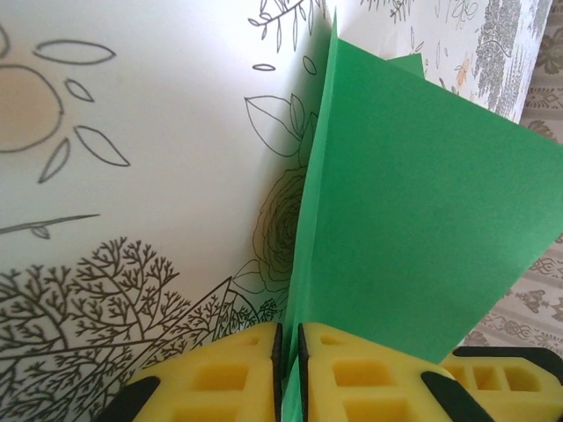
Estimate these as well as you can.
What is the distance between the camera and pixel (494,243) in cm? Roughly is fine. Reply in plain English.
Depth: 9 cm.

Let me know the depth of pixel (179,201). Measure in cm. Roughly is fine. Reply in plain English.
About 7 cm from the camera.

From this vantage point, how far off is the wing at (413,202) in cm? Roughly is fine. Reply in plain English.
About 10 cm.

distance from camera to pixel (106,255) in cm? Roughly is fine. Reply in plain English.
Somewhere near 6 cm.

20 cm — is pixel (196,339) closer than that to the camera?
Yes.

